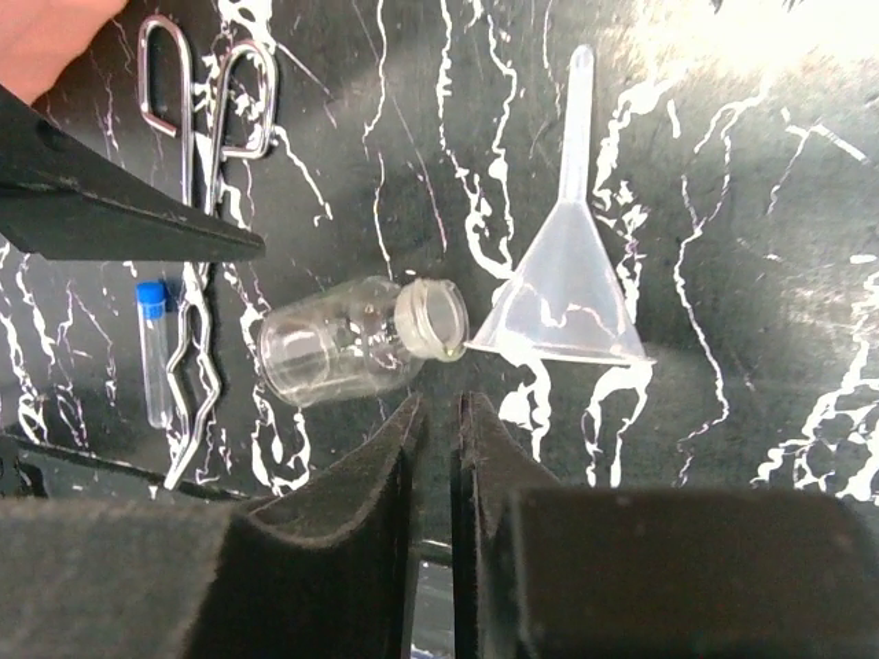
To line the gripper up with the blue-capped test tube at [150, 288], it needs to move 6.1 inches left.
To bring the tool in line with the funnel, nudge it right.
To be level with the funnel, the gripper must still advance 2.7 inches.
